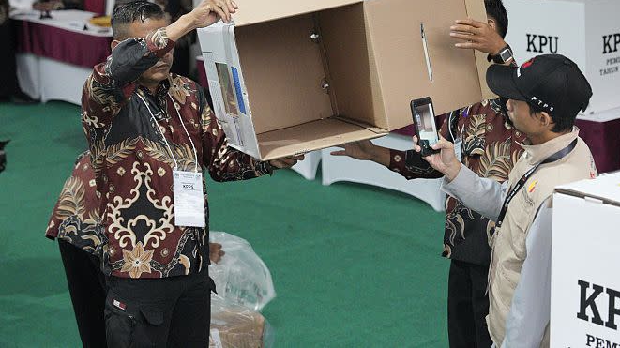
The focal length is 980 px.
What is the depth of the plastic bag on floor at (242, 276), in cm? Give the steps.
Edge pixels: (210, 232), (266, 305)
True size ≈ 37.0 cm
Size in the image = √((266 - 210)² + (305 - 232)²) = 92 px
Distance from the camera = focal length × true size / size in the image = 980 × 37.0 / 92 = 394.1 cm
